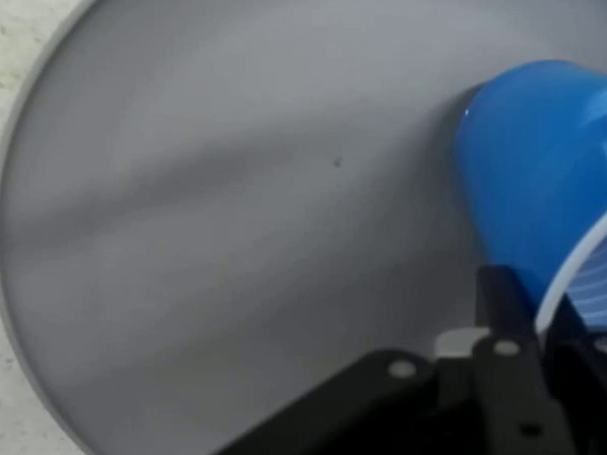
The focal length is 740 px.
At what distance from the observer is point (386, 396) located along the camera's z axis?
10.9cm

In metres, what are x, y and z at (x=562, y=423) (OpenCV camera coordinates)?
(0.034, 0.026, 0.095)

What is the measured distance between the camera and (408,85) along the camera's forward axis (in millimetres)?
253

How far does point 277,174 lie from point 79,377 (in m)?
0.110

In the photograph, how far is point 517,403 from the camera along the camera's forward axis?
0.101 m

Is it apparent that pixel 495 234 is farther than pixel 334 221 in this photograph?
No

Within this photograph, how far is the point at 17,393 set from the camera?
30.6 cm

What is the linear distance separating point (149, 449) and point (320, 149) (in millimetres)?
142

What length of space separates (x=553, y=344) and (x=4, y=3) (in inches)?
8.00

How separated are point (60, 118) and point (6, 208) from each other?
3.7cm

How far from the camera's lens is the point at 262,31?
24.7cm

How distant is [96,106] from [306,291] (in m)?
0.100

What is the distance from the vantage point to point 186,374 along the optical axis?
0.978 feet

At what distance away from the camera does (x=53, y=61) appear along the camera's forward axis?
0.240m

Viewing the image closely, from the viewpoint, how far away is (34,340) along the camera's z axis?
0.925ft

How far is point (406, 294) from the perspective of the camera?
28.6cm

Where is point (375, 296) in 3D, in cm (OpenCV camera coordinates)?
(2.8, 2.7, 28.6)

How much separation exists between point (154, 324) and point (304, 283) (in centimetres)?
5.9

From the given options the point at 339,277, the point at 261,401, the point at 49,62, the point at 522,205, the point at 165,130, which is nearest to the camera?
the point at 522,205

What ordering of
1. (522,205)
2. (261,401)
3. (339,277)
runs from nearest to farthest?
(522,205)
(339,277)
(261,401)

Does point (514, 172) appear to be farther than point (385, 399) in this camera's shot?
Yes

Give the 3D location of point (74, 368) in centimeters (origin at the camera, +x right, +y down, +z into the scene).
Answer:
(-8.5, 5.3, 29.0)
